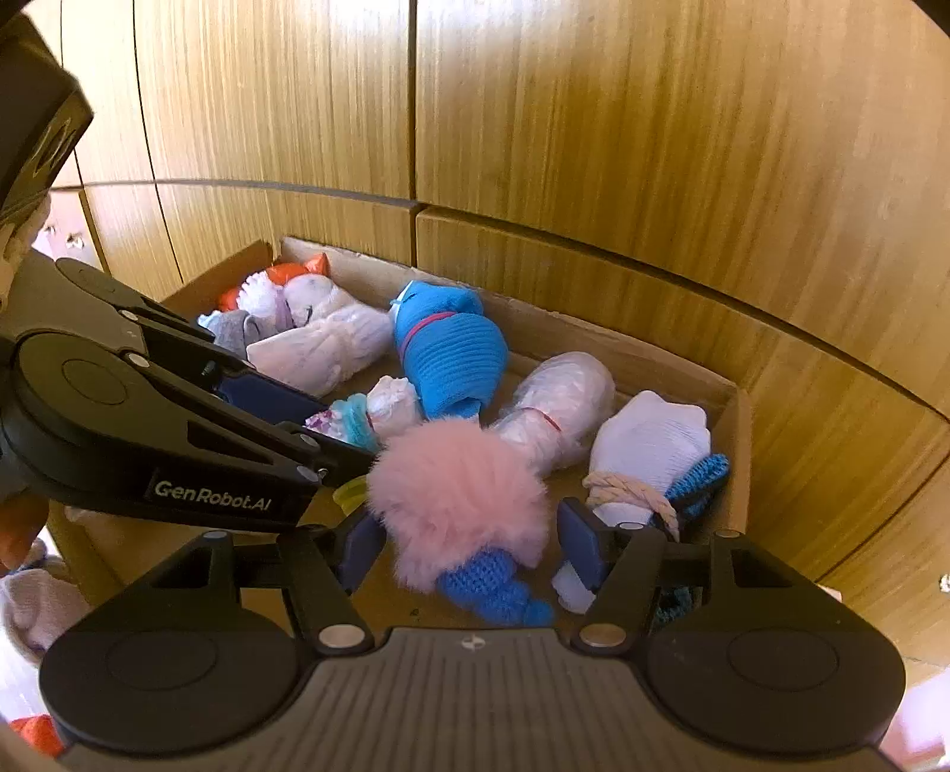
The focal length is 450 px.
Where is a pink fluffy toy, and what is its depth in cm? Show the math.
Position in the image: (460, 502)
Edge pixels: (454, 418), (462, 607)
Size in the image = √((462 − 454)² + (607 − 418)²) = 189 px
True size ≈ 6.0 cm
Distance from the camera = focal length × true size / size in the image = 450 × 6.0 / 189 = 14.3 cm
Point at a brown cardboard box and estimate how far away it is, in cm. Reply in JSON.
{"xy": [130, 545], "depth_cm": 15.1}
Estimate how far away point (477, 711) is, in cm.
4.3
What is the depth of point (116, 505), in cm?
6.8
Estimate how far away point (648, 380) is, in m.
0.202
